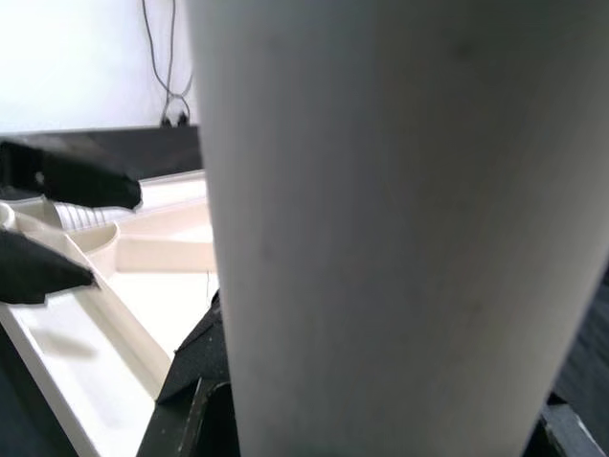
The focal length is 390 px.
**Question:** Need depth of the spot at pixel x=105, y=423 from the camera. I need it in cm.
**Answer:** 20.0 cm from the camera.

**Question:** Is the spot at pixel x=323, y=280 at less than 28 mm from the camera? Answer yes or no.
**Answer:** No.

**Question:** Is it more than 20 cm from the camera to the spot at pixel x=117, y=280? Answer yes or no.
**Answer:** Yes.

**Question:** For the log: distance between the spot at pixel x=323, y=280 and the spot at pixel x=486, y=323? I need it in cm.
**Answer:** 2.2 cm or so.

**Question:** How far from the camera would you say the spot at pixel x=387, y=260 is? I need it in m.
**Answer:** That's 0.047 m.

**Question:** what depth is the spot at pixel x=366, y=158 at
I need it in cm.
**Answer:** Its depth is about 4.3 cm.

